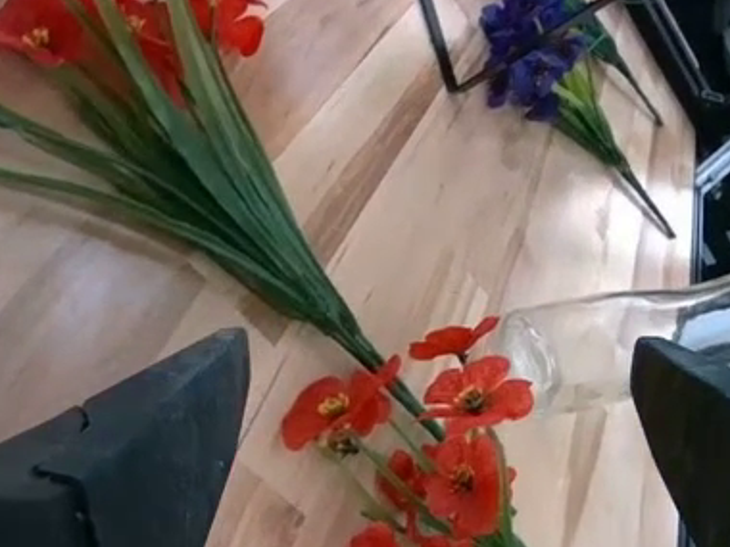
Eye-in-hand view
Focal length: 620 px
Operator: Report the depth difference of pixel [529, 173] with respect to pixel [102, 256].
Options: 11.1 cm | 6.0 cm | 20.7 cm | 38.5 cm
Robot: 20.7 cm
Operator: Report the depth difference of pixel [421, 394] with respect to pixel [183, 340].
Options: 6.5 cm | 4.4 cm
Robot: 6.5 cm
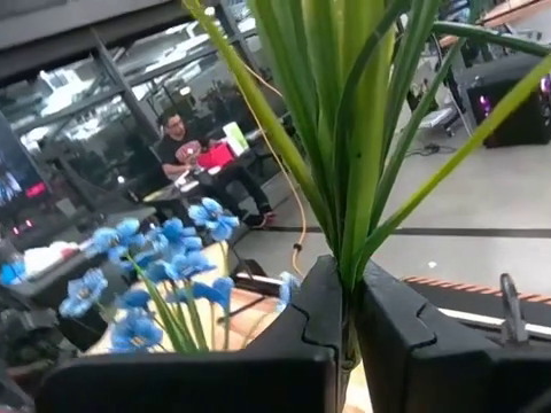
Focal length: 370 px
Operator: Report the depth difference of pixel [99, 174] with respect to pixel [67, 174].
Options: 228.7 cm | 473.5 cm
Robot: 228.7 cm
